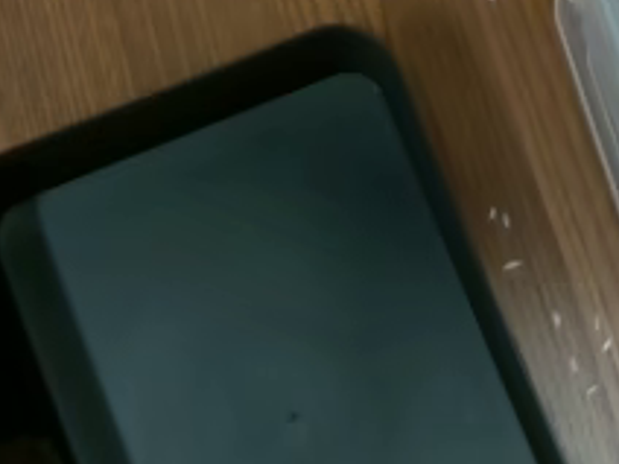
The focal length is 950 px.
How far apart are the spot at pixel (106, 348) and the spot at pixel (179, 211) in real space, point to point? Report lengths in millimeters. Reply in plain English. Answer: The distance separating the spot at pixel (106, 348) and the spot at pixel (179, 211) is roughly 62 mm.
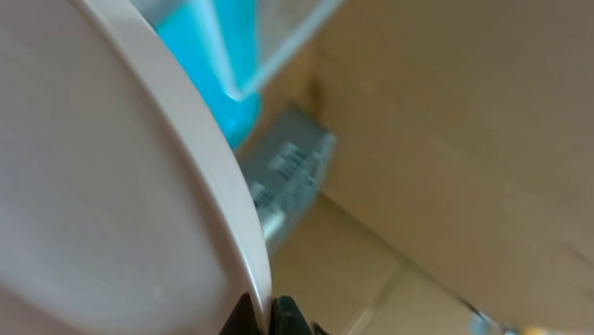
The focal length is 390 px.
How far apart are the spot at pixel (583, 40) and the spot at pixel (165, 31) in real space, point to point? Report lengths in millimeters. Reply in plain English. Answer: The distance separating the spot at pixel (583, 40) and the spot at pixel (165, 31) is roughly 387 mm.
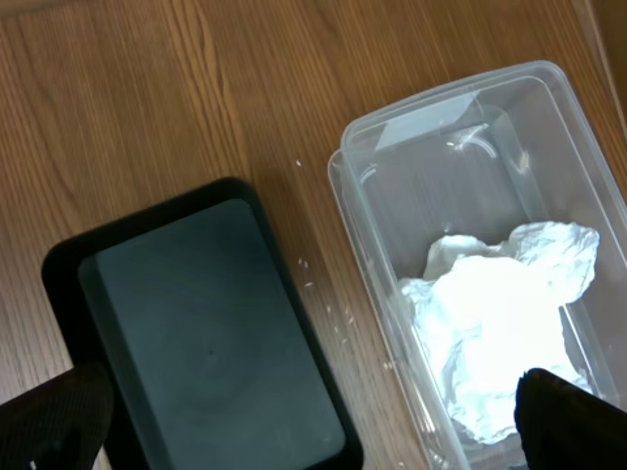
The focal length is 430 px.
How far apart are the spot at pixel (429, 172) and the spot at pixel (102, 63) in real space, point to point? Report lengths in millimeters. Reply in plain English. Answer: The distance separating the spot at pixel (429, 172) and the spot at pixel (102, 63) is roughly 336 mm.
